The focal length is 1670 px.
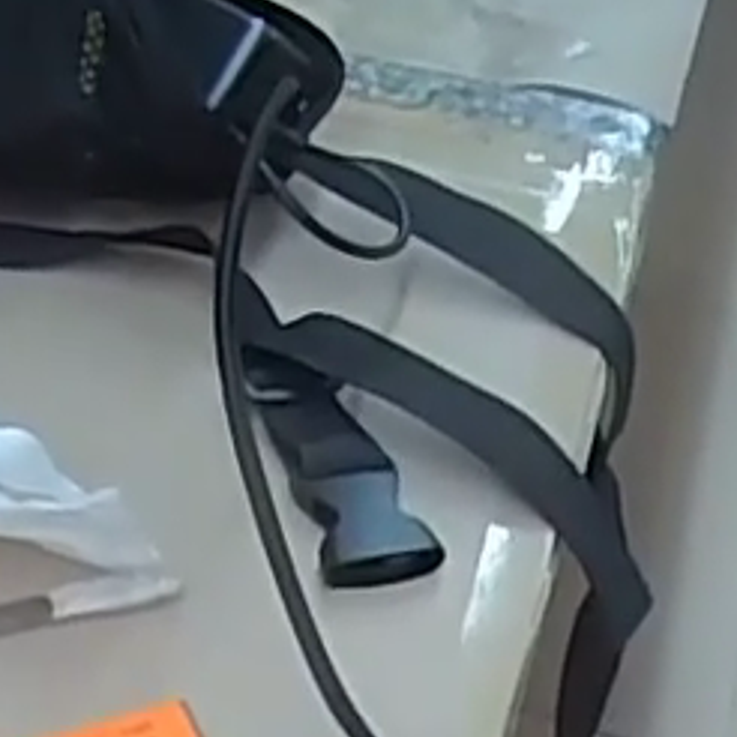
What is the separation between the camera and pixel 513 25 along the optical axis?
0.745 m

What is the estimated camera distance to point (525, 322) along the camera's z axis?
1.737 ft

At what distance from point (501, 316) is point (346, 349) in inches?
2.49

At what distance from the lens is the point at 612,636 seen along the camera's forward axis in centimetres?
50.3

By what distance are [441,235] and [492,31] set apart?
0.229 metres

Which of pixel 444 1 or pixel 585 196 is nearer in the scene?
pixel 585 196

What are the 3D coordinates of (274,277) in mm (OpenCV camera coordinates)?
(-30, -29, 530)

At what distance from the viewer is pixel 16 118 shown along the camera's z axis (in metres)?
0.514

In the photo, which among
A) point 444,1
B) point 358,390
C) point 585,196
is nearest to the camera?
point 358,390

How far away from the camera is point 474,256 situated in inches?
21.26

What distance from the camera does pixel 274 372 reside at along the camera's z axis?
48.7 centimetres

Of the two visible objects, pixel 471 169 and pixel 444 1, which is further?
pixel 444 1

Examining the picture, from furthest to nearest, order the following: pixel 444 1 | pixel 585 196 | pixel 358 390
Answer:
pixel 444 1, pixel 585 196, pixel 358 390

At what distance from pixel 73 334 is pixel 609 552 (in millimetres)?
176

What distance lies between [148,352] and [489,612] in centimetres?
14.2

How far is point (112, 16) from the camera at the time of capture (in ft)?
1.679

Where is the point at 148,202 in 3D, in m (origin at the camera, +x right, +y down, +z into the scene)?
(-0.073, -0.055, 0.550)

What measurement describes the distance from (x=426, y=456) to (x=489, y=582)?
40 mm

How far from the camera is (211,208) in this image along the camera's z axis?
55.7 centimetres

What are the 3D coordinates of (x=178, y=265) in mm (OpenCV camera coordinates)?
(-62, -34, 541)

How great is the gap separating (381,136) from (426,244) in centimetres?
10.3

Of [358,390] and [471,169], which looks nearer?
[358,390]

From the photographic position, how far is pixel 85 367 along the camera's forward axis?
51.1 centimetres
